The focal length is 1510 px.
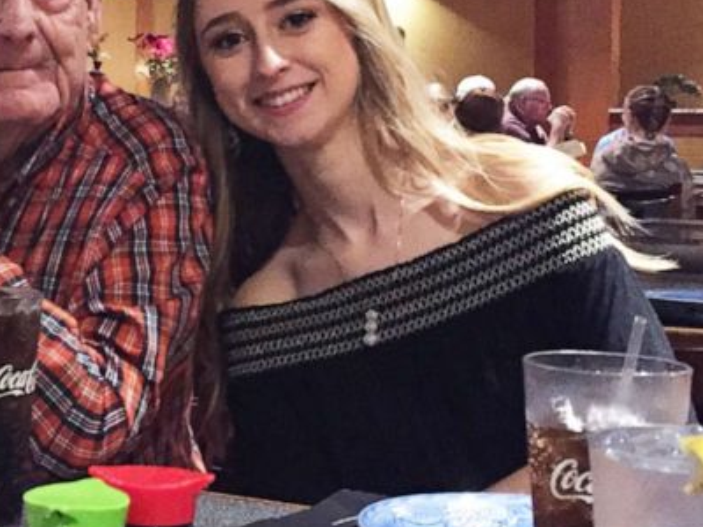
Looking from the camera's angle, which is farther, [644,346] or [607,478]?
[644,346]

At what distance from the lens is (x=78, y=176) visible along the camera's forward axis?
6.06 feet

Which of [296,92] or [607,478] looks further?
[296,92]

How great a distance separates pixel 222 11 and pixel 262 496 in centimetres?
64

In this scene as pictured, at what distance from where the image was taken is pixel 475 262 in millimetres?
1960

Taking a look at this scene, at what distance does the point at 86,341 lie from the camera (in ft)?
5.47

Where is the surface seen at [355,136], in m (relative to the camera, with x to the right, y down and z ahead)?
(0.01, -0.17, 2.05)

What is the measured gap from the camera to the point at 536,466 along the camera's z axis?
1064 millimetres

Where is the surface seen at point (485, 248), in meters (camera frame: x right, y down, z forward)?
(0.17, -0.02, 1.96)

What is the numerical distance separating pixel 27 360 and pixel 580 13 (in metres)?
9.21

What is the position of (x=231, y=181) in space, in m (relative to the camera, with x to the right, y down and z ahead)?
(-0.16, -0.11, 2.04)

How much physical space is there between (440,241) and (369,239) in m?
0.10

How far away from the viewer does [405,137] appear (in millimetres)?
2032

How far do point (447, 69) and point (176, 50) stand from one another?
1081 centimetres

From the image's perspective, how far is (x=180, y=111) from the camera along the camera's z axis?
2082mm

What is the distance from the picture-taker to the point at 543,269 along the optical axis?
1.94m

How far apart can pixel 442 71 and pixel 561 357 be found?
38.4 feet

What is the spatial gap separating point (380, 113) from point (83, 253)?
0.48 metres

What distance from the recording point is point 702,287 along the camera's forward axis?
3817 mm

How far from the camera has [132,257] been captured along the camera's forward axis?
1764 millimetres
